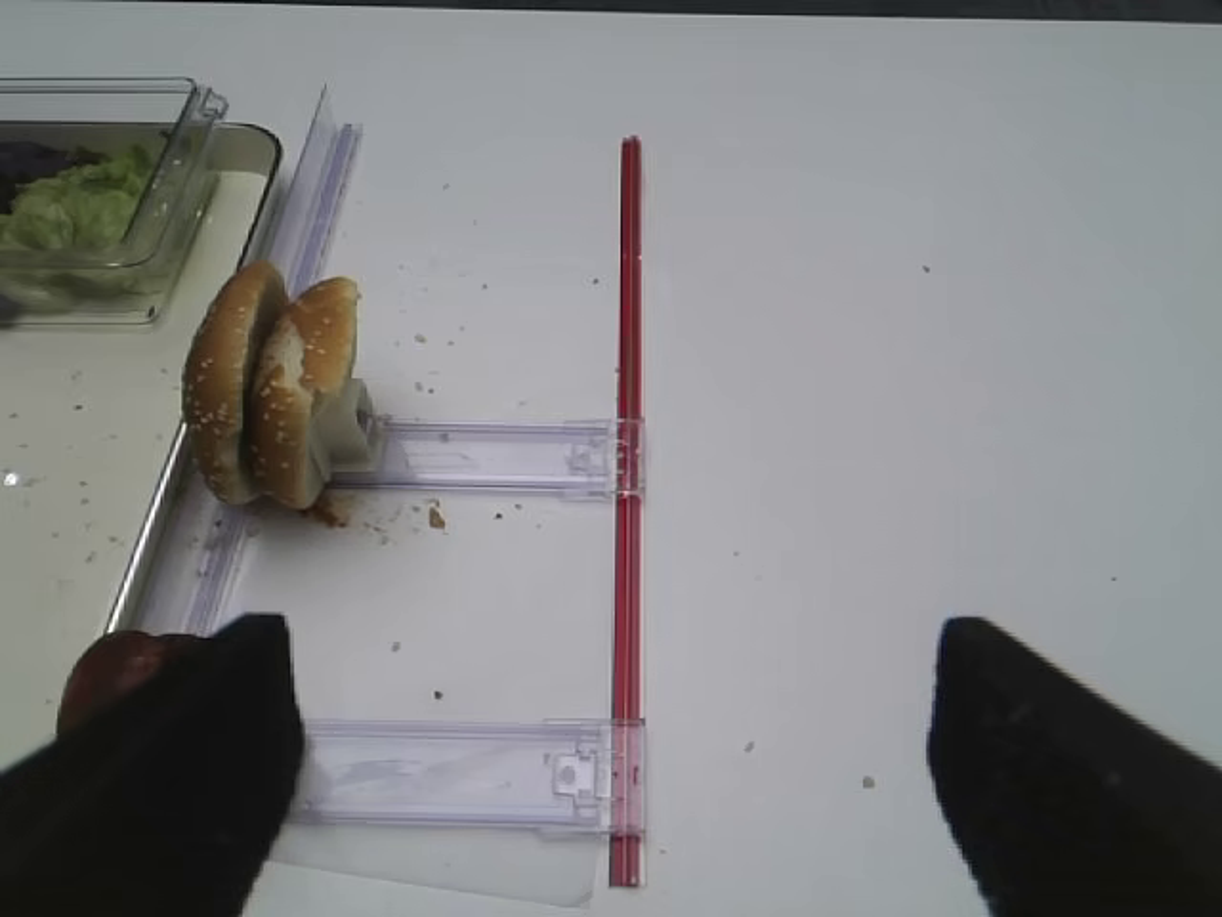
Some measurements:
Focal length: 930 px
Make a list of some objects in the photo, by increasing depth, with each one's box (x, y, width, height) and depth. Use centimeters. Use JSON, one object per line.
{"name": "dark red tomato", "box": [55, 630, 147, 104], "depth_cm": 28.4}
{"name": "sesame burger bun", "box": [181, 262, 107, 242], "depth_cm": 32.3}
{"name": "sesame burger bun", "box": [248, 277, 111, 231], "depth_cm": 33.2}
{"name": "red strip", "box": [609, 138, 34, 748], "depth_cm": 35.1}
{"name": "metal tray", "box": [0, 124, 281, 633], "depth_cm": 41.8}
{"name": "green lettuce", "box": [0, 145, 155, 105], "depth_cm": 46.2}
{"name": "clear plastic container", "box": [0, 78, 227, 247], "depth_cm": 47.7}

